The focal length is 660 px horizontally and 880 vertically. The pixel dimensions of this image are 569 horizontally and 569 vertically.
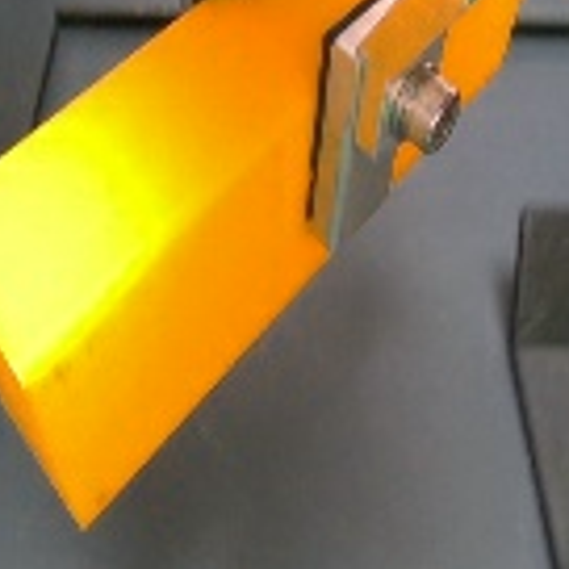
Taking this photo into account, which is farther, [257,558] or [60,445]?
[257,558]

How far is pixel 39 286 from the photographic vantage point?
10.6cm

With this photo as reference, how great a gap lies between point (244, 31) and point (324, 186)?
29 millimetres

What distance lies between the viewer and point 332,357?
0.26 meters

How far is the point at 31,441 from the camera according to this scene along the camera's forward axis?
132mm

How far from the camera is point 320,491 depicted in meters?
0.23

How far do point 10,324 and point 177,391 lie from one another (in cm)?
4.4

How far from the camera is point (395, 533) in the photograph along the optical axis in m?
0.23

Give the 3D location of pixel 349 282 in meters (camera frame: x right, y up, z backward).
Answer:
(0.026, 0.001, -0.275)

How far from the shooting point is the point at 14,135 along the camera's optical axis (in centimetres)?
28.5

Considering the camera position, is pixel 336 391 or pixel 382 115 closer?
pixel 382 115

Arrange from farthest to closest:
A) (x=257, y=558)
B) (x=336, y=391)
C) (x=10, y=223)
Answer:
(x=336, y=391), (x=257, y=558), (x=10, y=223)

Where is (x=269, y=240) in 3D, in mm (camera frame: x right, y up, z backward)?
(-3, 7, -139)

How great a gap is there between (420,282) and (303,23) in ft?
0.51

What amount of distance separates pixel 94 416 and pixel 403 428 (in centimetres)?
15.1

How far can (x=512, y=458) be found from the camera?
24.3 centimetres

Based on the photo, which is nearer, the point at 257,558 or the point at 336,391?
the point at 257,558

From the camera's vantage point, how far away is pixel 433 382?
0.26 meters

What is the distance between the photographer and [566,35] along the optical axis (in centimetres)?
35.8

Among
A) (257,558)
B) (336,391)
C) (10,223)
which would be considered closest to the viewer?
(10,223)

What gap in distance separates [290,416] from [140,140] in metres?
0.14

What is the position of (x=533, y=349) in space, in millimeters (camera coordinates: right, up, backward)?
(95, -19, -257)

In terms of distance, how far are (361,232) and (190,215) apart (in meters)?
0.18
